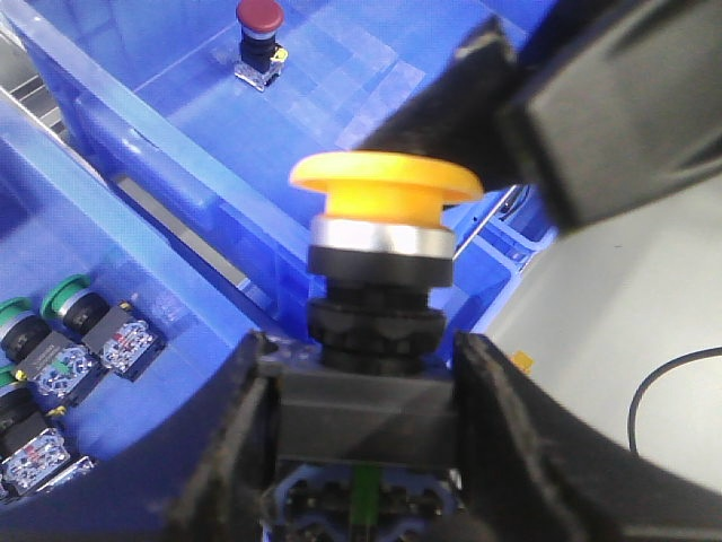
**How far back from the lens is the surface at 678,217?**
1472 millimetres or so.

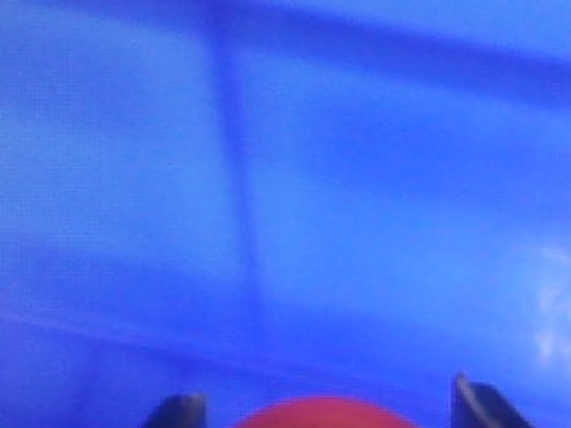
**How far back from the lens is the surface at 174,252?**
165 millimetres or so.

